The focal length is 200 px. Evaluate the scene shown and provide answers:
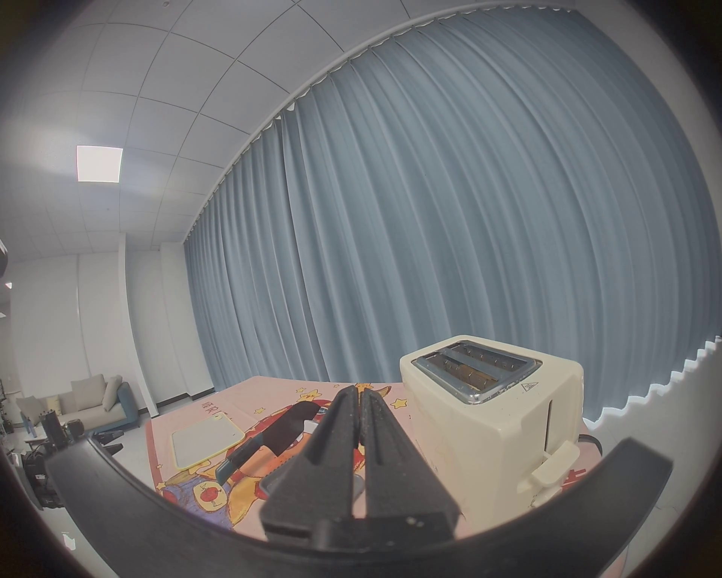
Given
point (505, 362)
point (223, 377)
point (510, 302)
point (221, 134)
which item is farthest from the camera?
point (223, 377)

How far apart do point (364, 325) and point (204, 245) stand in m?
2.680

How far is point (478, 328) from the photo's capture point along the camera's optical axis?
0.820 meters

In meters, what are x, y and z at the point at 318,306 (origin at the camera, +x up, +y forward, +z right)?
(-0.111, 1.243, -0.275)

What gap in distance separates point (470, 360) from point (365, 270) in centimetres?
89.2

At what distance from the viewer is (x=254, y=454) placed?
0.972 ft

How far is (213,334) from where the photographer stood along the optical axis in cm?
239.2

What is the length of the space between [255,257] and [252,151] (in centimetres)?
113.9

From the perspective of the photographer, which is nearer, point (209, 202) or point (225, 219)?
point (225, 219)

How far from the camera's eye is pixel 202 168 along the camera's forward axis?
1627 millimetres

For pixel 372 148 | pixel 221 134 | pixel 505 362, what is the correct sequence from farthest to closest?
pixel 221 134 > pixel 372 148 > pixel 505 362

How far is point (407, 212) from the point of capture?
3.078 feet

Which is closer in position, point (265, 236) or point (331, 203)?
point (331, 203)

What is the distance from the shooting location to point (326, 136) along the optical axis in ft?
3.639

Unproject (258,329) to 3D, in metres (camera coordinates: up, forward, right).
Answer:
(-0.384, 1.698, -0.975)

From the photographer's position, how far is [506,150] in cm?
65.4

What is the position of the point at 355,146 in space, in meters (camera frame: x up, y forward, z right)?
(0.850, 1.008, -0.032)

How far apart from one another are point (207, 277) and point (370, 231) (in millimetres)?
2517

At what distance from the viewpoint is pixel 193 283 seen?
2.705 m

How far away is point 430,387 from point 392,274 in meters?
0.832

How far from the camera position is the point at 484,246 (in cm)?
77.8

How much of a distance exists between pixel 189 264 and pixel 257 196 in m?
2.476

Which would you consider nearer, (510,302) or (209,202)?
(510,302)
